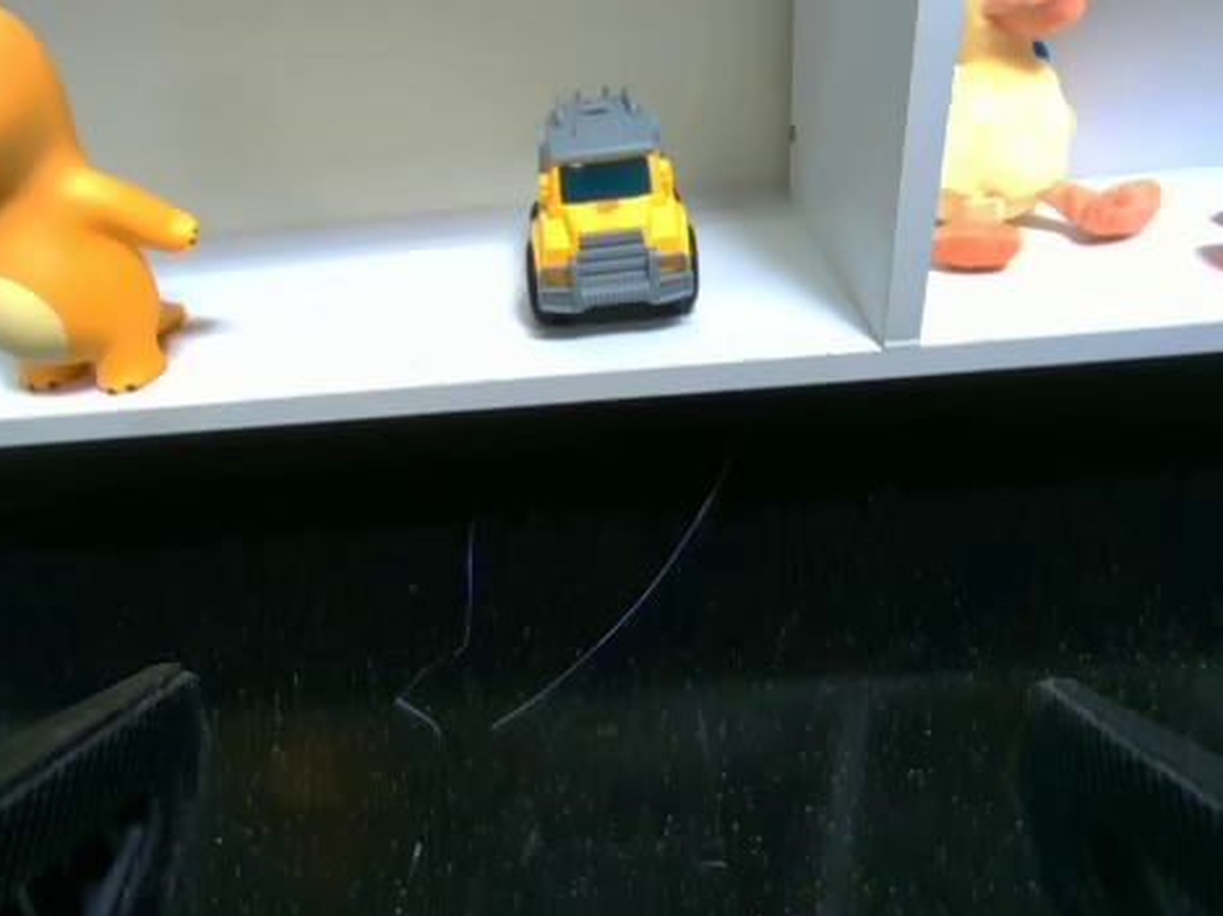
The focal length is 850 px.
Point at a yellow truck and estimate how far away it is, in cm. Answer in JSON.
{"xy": [614, 244], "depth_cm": 29.6}
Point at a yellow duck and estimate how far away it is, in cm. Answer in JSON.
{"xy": [1007, 116], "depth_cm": 33.3}
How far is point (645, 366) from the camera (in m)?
0.298
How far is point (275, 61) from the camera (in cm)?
42.6
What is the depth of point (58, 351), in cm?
31.7
